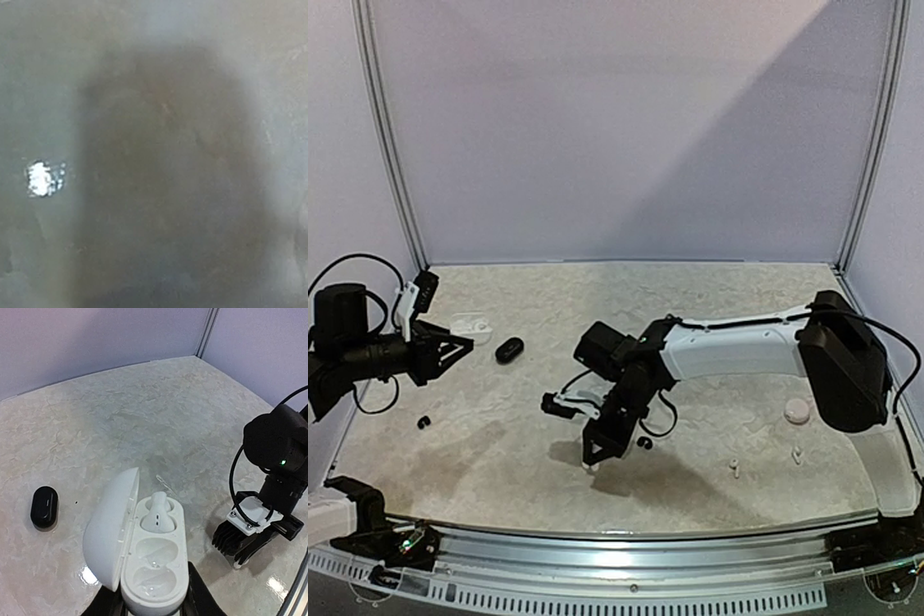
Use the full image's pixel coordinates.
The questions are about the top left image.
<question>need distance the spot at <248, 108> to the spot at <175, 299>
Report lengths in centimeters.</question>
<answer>~4.4 cm</answer>
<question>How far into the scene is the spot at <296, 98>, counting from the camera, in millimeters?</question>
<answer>~93 mm</answer>
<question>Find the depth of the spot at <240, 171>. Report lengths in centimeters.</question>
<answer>~9.6 cm</answer>
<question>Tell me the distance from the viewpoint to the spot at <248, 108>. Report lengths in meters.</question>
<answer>~0.095 m</answer>
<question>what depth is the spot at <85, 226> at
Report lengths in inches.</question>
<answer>~4.1 in</answer>
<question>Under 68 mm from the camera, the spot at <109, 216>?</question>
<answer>No</answer>
